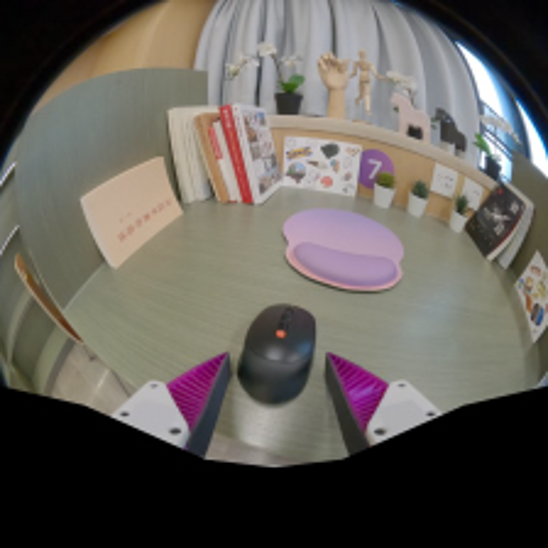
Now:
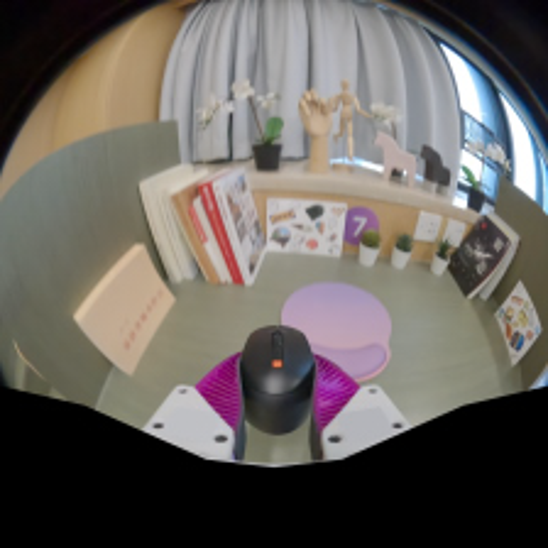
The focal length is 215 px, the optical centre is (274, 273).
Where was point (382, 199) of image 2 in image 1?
[397, 145]
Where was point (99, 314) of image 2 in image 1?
[104, 200]
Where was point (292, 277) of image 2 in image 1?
[302, 203]
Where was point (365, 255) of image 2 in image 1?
[380, 197]
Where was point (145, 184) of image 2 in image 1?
[173, 111]
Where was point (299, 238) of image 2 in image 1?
[314, 175]
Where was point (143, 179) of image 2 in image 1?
[171, 108]
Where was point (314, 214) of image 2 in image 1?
[329, 152]
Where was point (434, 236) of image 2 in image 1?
[451, 191]
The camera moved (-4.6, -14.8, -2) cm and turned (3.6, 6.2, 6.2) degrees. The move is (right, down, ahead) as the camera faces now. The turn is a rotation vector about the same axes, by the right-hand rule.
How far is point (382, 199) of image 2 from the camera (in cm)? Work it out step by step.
Same point in image 1: (397, 145)
Lens distortion: too large to triangulate
Depth: about 49.6 cm
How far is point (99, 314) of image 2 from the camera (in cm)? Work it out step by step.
Same point in image 1: (104, 200)
Lens distortion: too large to triangulate
Depth: about 26.1 cm
